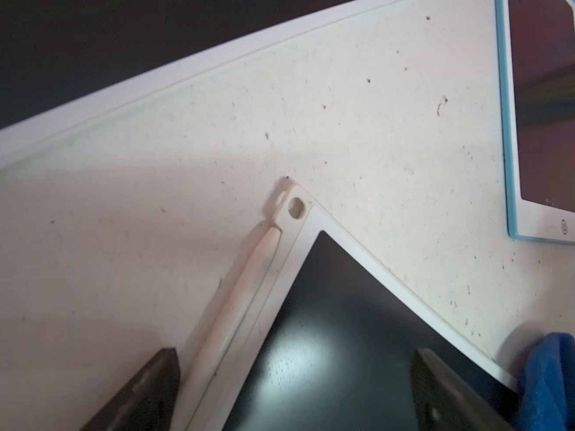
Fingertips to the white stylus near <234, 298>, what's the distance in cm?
3.0 cm

